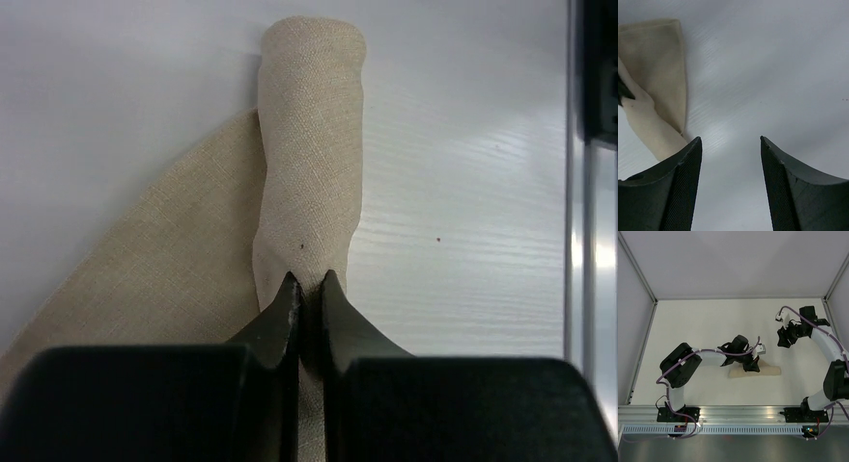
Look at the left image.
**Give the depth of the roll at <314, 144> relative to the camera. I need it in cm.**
about 14.6 centimetres

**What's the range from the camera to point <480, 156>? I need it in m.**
about 0.218 metres

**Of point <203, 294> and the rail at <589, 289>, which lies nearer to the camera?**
point <203, 294>

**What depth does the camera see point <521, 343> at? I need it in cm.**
about 21.3 centimetres

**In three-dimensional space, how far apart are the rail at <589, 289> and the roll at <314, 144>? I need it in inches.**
about 8.0 inches

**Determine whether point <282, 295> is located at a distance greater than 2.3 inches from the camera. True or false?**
true

